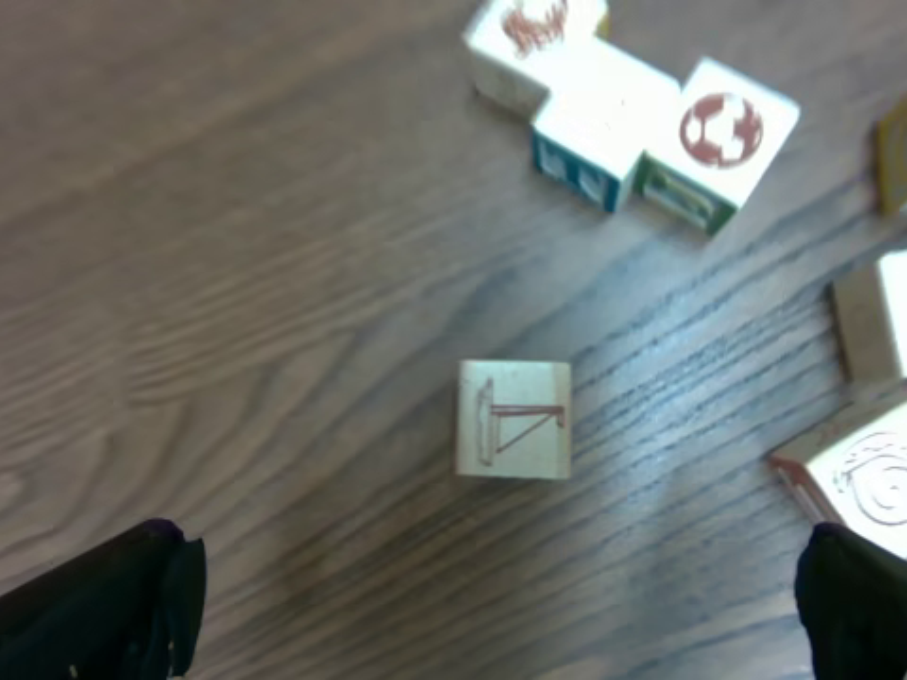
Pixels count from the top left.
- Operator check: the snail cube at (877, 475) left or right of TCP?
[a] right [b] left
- a
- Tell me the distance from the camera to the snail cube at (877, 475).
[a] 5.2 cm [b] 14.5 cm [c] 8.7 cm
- b
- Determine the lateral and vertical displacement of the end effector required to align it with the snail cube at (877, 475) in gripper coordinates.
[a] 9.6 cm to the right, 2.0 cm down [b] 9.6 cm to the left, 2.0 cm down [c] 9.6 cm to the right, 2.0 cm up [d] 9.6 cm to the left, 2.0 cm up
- a
